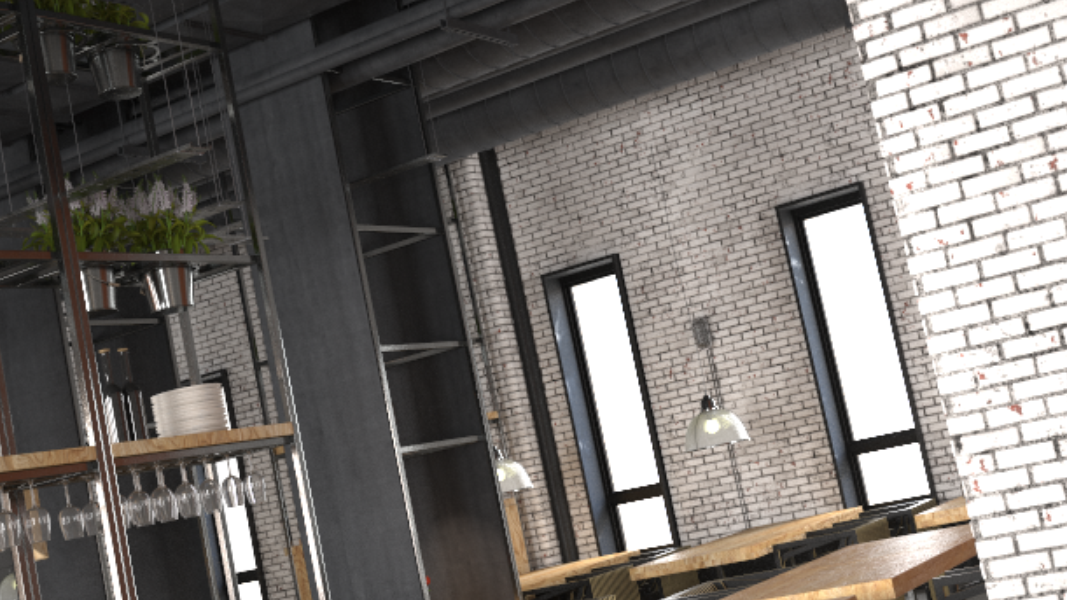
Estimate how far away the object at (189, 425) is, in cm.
752.2
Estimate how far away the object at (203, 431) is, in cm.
751.6
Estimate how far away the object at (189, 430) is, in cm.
751.9
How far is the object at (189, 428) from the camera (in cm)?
752.1
